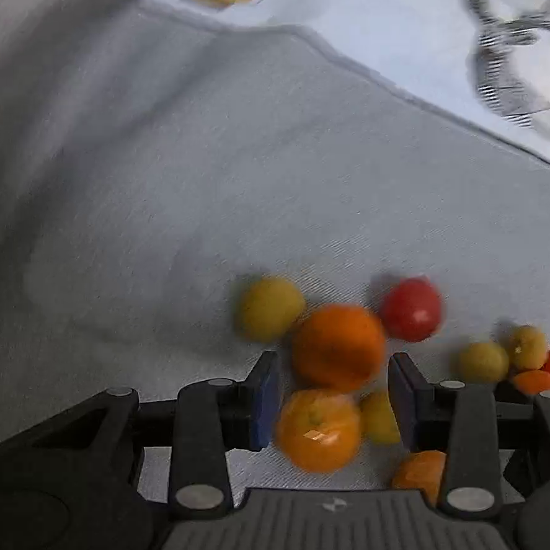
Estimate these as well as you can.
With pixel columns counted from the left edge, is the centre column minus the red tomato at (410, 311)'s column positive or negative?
Negative
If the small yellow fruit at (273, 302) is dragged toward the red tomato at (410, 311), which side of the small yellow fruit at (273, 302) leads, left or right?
Right
